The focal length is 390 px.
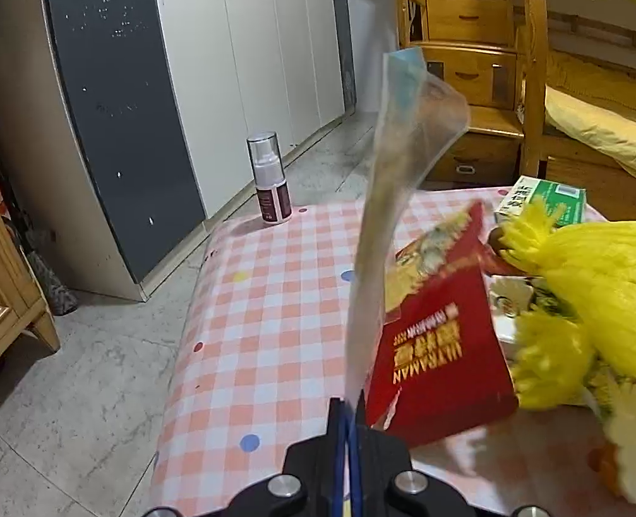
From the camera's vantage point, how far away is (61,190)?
2.969 ft

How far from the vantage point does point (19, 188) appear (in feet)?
3.151

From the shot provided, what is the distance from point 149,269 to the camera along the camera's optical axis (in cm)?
107.9

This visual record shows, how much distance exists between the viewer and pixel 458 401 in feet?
0.478

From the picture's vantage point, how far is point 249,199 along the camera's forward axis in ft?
5.123

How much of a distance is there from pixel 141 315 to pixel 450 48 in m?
1.481

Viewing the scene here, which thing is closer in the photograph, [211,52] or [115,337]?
[115,337]

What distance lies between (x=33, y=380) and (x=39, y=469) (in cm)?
32.4

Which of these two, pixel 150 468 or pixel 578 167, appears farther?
pixel 578 167

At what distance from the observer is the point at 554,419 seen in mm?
176

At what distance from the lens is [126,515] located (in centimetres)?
53.4

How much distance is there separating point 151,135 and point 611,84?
7.430 feet

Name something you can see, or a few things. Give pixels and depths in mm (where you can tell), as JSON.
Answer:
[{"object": "red packet", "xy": [440, 357]}, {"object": "clear plastic wrapper", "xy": [396, 193]}, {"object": "spray bottle", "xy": [270, 180], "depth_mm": 392}, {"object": "checked table", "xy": [270, 319], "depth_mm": 286}]

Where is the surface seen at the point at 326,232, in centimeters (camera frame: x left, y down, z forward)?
(-0.9, -2.5, 38.5)

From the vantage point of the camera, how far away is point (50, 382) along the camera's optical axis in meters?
0.843

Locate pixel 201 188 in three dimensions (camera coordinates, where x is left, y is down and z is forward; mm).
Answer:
(393, -244, 1272)

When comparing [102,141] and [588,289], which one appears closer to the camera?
[588,289]

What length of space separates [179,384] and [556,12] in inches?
108.94
